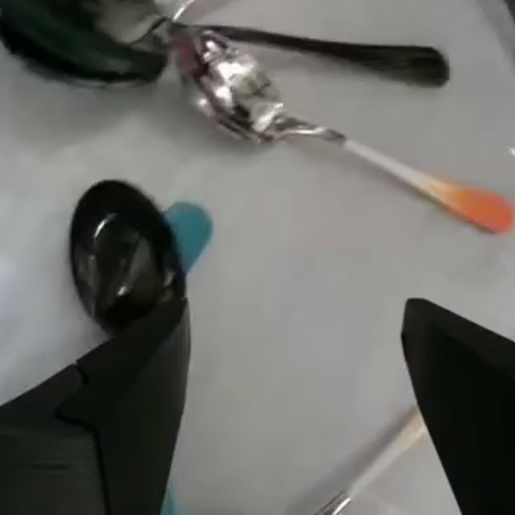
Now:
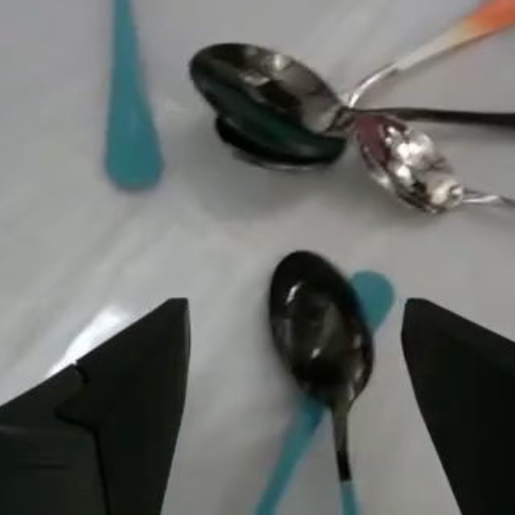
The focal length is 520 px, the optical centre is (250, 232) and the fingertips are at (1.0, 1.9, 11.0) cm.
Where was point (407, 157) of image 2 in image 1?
[228, 78]
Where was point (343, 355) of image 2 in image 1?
[155, 296]
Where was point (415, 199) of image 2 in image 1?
[236, 125]
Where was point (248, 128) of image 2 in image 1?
[42, 35]
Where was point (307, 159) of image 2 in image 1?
[116, 75]
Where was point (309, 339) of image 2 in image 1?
[117, 278]
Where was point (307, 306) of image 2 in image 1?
[117, 241]
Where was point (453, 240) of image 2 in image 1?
[276, 171]
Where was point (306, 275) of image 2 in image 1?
[117, 208]
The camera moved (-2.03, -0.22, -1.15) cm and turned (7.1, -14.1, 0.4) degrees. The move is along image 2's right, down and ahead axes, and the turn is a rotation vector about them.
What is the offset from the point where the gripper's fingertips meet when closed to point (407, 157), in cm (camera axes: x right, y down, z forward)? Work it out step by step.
Same point in image 1: (228, 78)
Lens distortion: small
Without the rotation = (228, 78) rotated by (-7.1, 14.1, -0.4) degrees = (356, 144)
Parallax in x = 356 - 407 = -51 px
Pixels from centre = 356 - 250 = 106 px
Depth = (focal length × move right - pixels from centre × move ahead) / parallax = (520 × (-2.03) - 106 × (-1.15)) / (-51) = (-1055.6 - (-121.9)) / (-51) = -933.7 / (-51) = 18.3 cm
Right of the camera = (x - centre x) × depth / focal length = (407 - 250) × 18.3 / 520 = 5.5 cm
Down from the camera = (y - centre y) × depth / focal length = (157 - 232) × 18.3 / 520 = -2.6 cm
Offset = (right, down, depth) - fingertips = (5.5, -2.6, 18.3) - (1.0, 1.9, 11.0) = (4.5, -4.5, 7.3) cm
If I closed now, would that point be between the fingertips? no
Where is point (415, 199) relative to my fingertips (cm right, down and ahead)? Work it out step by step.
Same point in image 1: (236, 125)
Lens distortion: small
Without the rotation = (236, 125) rotated by (-7.1, 14.1, -0.4) degrees = (365, 189)
Parallax in x = 365 - 415 = -50 px
Pixels from centre = 365 - 250 = 115 px
Depth = (focal length × move right - pixels from centre × move ahead) / parallax = (520 × (-2.03) - 115 × (-1.15)) / (-50) = (-1055.6 - (-132.25)) / (-50) = -923.35 / (-50) = 18.5 cm
Right of the camera = (x - centre x) × depth / focal length = (415 - 250) × 18.5 / 520 = 5.9 cm
Down from the camera = (y - centre y) × depth / focal length = (199 - 232) × 18.5 / 520 = -1.2 cm
Offset = (right, down, depth) - fingertips = (5.9, -1.2, 18.5) - (1.0, 1.9, 11.0) = (4.9, -3.1, 7.5) cm
If I closed now, would that point be between the fingertips? no
